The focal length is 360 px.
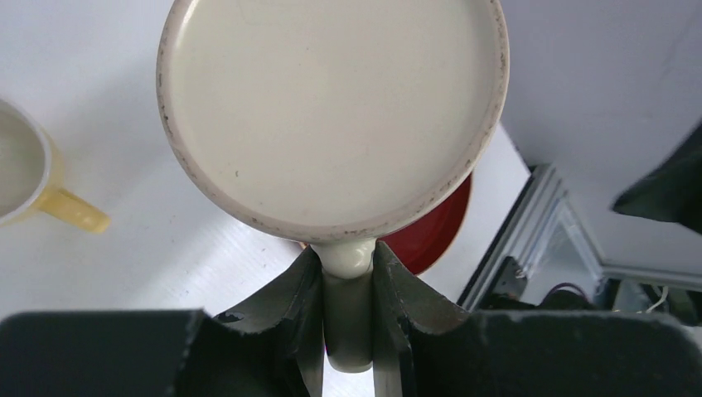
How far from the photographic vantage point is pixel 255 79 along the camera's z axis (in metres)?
0.10

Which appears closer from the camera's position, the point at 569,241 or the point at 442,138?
the point at 442,138

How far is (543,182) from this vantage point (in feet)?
2.09

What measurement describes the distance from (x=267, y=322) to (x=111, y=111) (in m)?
0.33

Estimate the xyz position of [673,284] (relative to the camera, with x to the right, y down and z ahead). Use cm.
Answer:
(60.6, 16.1, 65.3)

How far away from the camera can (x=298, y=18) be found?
9.7cm

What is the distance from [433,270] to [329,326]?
410 mm

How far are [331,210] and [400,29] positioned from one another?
2.00 inches

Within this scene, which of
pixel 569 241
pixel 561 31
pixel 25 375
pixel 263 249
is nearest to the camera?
pixel 25 375

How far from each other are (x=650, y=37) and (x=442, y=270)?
389 millimetres

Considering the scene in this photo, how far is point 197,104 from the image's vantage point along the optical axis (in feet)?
0.32

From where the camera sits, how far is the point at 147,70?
1.067ft

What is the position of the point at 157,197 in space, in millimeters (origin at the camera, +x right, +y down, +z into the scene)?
(-178, 0, 325)

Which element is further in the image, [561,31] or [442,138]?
[561,31]

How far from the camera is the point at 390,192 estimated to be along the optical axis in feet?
0.30

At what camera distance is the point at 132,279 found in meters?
0.31

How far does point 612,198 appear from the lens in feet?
2.06

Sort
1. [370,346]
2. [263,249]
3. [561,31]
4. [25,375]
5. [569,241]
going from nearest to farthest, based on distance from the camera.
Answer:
1. [25,375]
2. [370,346]
3. [263,249]
4. [561,31]
5. [569,241]

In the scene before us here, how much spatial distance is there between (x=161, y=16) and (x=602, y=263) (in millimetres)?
876

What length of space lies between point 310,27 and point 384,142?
3.7 cm

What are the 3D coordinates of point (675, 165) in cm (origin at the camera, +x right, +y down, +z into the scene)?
(20.8, -2.1, 22.4)

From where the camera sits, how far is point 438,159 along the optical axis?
0.296 ft

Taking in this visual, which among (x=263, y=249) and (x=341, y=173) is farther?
(x=263, y=249)
